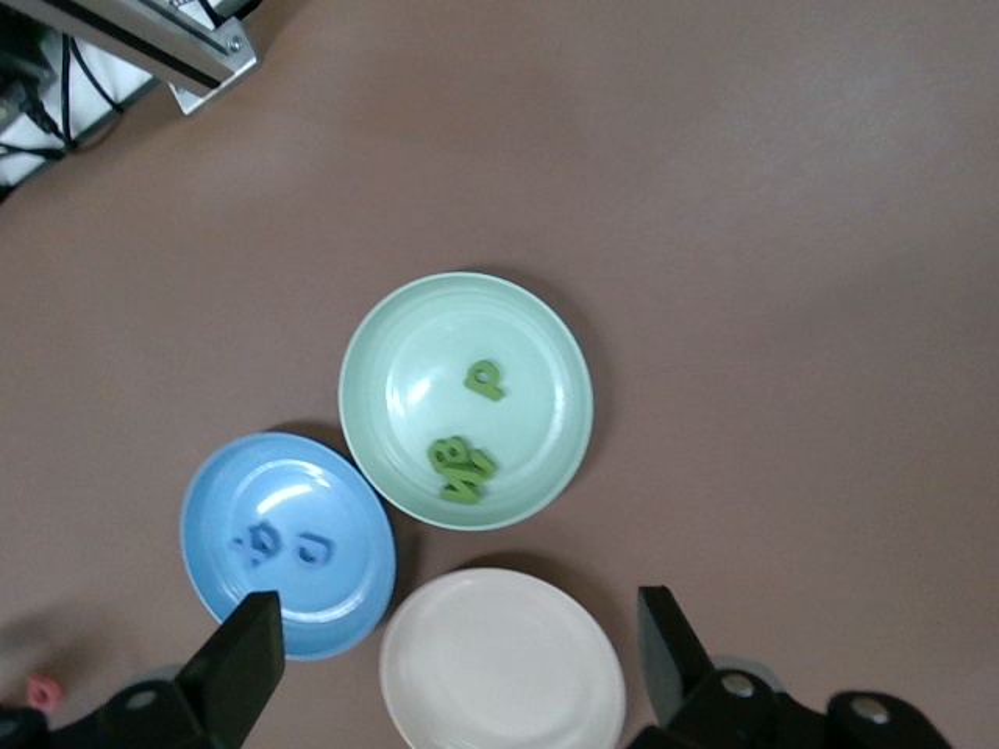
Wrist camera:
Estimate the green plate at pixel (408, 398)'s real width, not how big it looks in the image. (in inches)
Probably around 7.8 in.

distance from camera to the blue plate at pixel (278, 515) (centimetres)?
That's 52.9 cm.

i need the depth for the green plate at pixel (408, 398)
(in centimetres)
The depth is 49.1 cm.

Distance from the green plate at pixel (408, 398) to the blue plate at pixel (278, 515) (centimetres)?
~16.4 cm

